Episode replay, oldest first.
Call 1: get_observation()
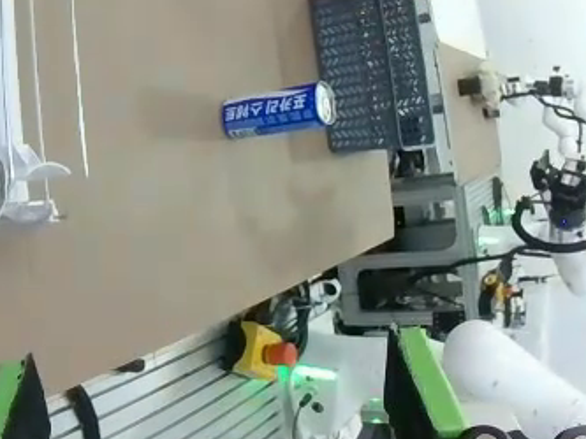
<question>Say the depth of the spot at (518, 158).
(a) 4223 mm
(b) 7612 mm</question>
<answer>(a) 4223 mm</answer>
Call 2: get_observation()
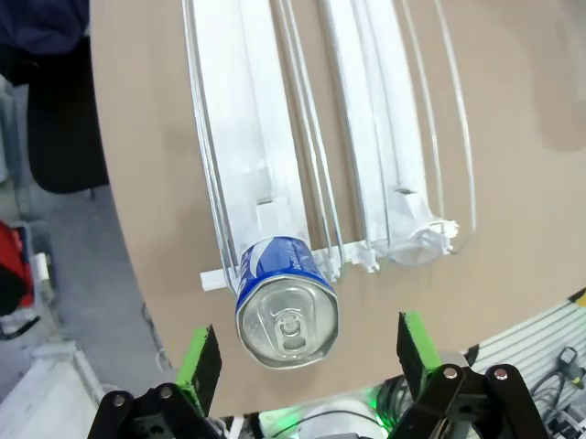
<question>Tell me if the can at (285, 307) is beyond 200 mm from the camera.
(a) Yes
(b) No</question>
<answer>(b) No</answer>
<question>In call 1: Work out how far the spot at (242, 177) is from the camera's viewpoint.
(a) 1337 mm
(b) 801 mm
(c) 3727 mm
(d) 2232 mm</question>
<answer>(b) 801 mm</answer>
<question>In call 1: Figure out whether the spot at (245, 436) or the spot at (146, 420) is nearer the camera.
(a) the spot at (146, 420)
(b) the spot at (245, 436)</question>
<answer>(a) the spot at (146, 420)</answer>
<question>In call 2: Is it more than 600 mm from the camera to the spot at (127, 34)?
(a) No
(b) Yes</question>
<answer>(a) No</answer>
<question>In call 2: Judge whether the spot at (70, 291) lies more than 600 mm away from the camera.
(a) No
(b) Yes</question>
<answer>(b) Yes</answer>
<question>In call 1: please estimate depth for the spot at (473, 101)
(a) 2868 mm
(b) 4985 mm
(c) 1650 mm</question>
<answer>(a) 2868 mm</answer>
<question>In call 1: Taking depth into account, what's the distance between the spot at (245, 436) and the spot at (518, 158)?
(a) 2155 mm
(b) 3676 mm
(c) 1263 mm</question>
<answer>(b) 3676 mm</answer>
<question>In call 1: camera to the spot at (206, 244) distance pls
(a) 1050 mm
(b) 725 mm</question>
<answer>(b) 725 mm</answer>
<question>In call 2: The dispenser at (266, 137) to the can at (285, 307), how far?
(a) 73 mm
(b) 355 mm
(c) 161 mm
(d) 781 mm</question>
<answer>(c) 161 mm</answer>
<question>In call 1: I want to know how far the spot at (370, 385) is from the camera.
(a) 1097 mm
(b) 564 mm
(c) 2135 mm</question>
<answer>(a) 1097 mm</answer>
